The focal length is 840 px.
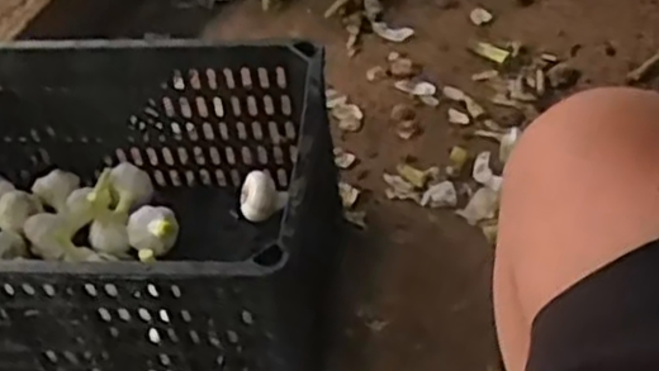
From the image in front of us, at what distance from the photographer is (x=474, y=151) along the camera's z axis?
3.482 ft

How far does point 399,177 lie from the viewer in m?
1.042

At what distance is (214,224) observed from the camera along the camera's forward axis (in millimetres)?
970

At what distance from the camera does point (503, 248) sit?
467 mm

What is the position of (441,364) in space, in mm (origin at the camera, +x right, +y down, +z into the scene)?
(116, 184, 856)

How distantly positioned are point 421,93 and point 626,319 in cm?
76.8

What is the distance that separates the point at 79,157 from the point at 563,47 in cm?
67.5

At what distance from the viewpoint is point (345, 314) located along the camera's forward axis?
0.891 meters

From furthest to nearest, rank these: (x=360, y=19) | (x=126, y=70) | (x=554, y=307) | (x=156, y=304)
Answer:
(x=360, y=19), (x=126, y=70), (x=156, y=304), (x=554, y=307)

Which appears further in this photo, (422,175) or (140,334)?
(422,175)

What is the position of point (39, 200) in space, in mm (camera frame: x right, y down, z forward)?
(-326, 18, 973)

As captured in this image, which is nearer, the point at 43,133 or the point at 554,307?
the point at 554,307

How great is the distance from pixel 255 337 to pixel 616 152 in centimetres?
40.0

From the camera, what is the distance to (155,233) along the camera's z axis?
0.908 m

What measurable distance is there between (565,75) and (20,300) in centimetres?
76.5

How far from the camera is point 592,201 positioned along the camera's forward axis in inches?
16.84

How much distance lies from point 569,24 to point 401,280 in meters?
0.536

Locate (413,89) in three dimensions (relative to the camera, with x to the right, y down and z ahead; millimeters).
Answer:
(116, -131, 1163)

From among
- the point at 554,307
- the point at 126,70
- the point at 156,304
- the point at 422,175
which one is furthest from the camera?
the point at 422,175

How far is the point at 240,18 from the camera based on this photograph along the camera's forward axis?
130.5 centimetres

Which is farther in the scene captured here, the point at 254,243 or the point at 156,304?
the point at 254,243

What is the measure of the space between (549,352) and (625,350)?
37mm

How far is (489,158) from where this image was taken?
3.374 feet
